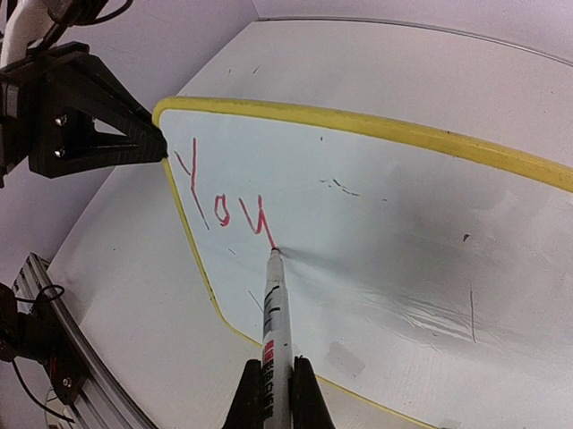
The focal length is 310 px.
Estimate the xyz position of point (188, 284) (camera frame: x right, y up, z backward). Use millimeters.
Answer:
(-106, -80, -339)

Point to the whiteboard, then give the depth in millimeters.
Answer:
(403,222), 106 millimeters

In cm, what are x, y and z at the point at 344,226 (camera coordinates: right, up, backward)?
(2.6, -0.5, -12.4)

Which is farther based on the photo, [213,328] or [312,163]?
[213,328]

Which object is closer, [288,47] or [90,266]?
[90,266]

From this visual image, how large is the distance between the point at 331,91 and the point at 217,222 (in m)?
0.323

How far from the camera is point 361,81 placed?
1.353ft

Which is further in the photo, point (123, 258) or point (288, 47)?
point (288, 47)

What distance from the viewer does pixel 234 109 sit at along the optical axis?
12.3cm

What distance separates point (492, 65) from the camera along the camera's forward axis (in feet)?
1.145

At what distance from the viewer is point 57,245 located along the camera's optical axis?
0.489 metres

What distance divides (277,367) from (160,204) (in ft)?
1.247

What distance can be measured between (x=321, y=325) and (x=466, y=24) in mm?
564

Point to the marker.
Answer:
(276, 331)

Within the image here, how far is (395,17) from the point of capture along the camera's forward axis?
0.488 metres

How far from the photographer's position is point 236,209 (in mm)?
161

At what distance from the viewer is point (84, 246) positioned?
443mm

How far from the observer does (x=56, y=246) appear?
489 millimetres

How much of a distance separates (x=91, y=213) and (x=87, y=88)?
1.370ft
